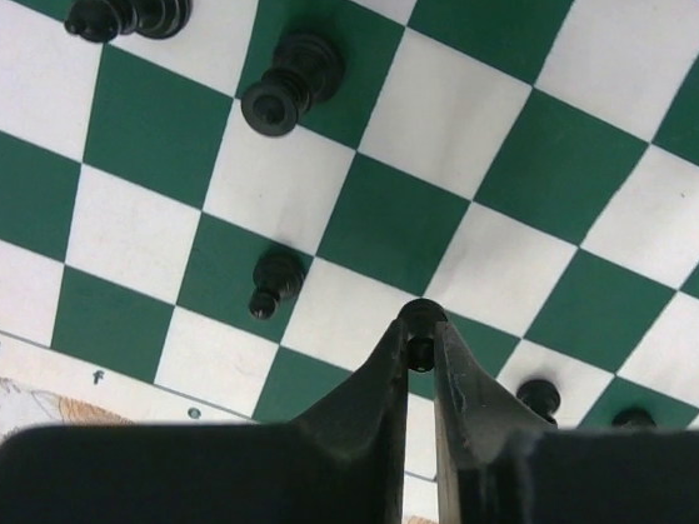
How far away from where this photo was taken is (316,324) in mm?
186

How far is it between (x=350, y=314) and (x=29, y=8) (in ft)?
0.403

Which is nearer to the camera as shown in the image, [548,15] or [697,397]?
[548,15]

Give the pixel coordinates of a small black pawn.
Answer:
(423, 314)

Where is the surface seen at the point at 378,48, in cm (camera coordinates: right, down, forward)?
(0.8, -5.7, 14.4)

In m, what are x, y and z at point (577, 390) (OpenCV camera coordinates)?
(0.081, 0.046, 0.183)

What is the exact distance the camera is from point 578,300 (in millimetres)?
168

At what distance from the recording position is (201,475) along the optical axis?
33mm

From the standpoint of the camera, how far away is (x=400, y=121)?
15.2 centimetres

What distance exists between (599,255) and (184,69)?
13.3cm

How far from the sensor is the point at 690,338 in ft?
0.549

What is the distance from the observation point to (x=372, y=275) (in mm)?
175

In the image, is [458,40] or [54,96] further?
[54,96]

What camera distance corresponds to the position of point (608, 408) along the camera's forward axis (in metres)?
0.184

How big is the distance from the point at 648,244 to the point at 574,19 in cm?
7.0

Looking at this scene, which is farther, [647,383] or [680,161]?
[647,383]

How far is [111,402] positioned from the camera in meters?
0.215

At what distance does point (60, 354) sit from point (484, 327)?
0.151 m
